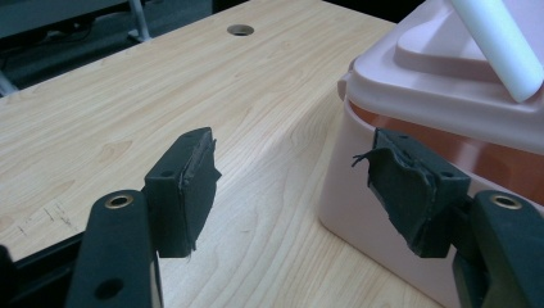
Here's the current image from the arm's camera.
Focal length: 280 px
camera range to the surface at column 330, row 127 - 34.1 cm
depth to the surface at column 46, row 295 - 6.1 cm
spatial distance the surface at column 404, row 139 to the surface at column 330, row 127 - 24.7 cm
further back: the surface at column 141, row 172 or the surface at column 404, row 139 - the surface at column 141, row 172
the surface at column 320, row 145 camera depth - 31.8 cm
